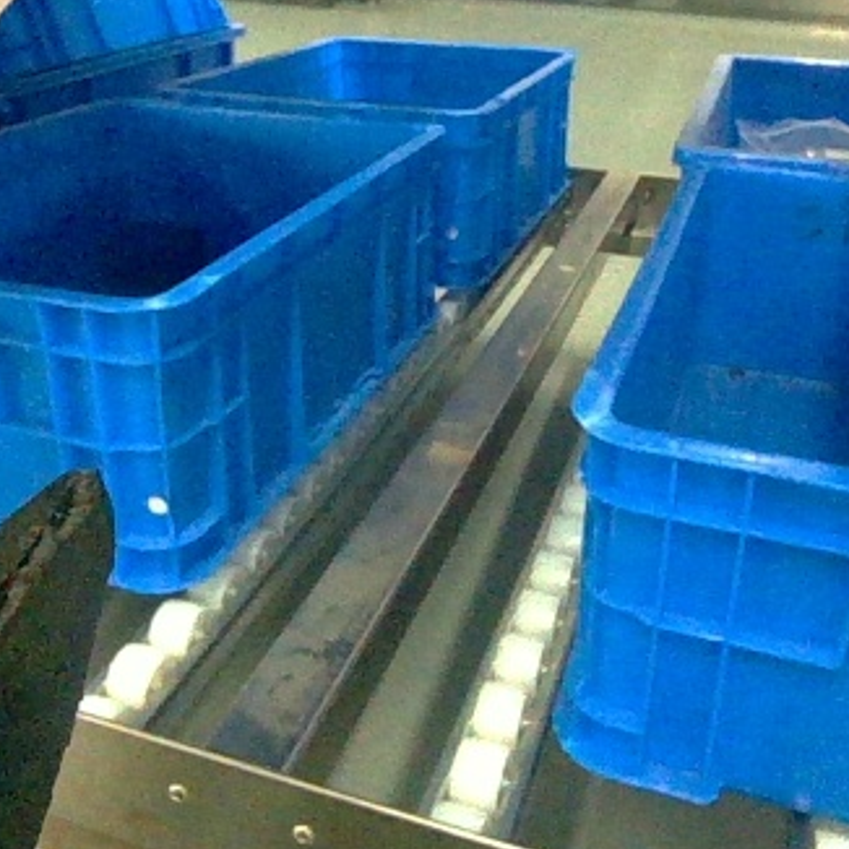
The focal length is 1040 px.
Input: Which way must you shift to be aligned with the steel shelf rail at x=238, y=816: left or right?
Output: left
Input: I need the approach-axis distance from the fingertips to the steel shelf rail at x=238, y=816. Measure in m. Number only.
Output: 0.177
